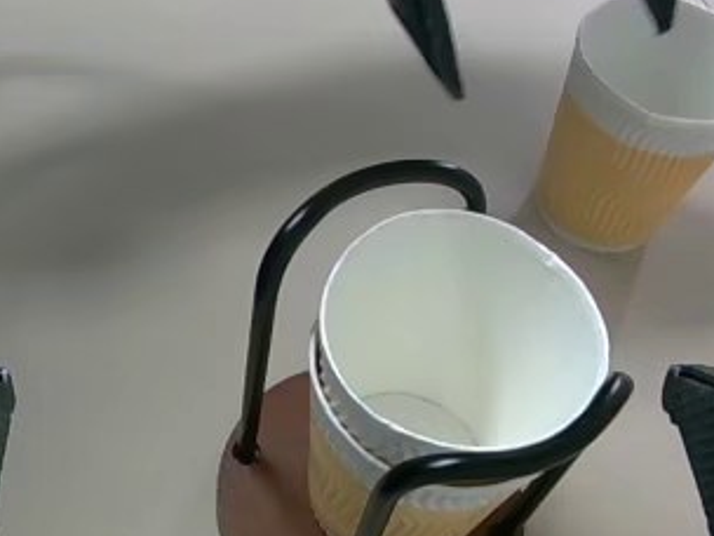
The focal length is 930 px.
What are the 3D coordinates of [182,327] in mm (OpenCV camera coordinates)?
(-68, 23, 355)

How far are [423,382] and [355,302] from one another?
0.063 metres

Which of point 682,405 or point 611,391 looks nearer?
point 682,405

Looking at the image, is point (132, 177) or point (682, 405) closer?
point (682, 405)

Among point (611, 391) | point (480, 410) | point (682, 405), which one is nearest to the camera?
point (682, 405)

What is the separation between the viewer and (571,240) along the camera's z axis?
0.411 meters

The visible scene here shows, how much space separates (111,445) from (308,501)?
7.3cm

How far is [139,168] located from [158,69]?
0.063 meters

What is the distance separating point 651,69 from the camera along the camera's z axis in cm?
39.7

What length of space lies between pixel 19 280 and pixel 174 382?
0.254 feet

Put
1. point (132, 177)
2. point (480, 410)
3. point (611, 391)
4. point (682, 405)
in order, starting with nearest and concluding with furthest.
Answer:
point (682, 405)
point (611, 391)
point (480, 410)
point (132, 177)

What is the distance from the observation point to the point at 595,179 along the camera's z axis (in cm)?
37.8

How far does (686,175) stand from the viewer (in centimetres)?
37.3

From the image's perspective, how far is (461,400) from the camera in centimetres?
30.9

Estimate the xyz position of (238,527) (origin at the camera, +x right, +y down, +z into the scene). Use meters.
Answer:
(-0.040, 0.088, 0.307)

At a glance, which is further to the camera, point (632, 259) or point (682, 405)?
point (632, 259)

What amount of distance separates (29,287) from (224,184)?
9.6cm

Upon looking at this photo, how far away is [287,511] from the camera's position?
313 millimetres

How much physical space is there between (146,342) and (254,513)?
0.081 metres

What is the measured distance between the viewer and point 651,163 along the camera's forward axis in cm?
36.4

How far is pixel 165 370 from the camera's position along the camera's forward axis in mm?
343

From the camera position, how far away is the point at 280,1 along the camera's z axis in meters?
0.477

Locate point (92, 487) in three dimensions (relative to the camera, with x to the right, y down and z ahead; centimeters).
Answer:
(-9.2, 7.7, 31.1)
